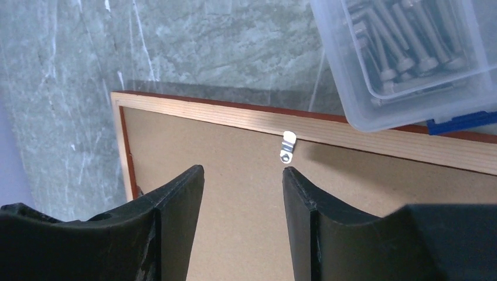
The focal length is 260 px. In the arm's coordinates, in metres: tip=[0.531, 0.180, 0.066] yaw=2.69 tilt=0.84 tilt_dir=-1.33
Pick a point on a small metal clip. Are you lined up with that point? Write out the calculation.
Small metal clip: at (289, 134)
Going straight down, the gripper lands at: (275, 154)
Offset right in the image ≈ 0.013 m
Offset up in the image ≈ 0.017 m
Image right, in the arm's axes = (cos(yaw), sin(yaw)) = (cos(2.69), sin(2.69)) = (-0.900, 0.436)
Image up, in the arm's axes = (-sin(yaw), cos(yaw)) = (-0.436, -0.900)
Move = offset right * image right + offset up * image up = 0.013 * (-0.900, 0.436) + 0.017 * (-0.436, -0.900) = (-0.019, -0.010) m
Target = tip + move = (0.531, 0.180) + (-0.019, -0.010) = (0.512, 0.170) m
Distance to move = sqrt((-0.019)^2 + (-0.010)^2) = 0.021 m
Lined up (within 0.02 m)? 0.021 >= 0.02, so no
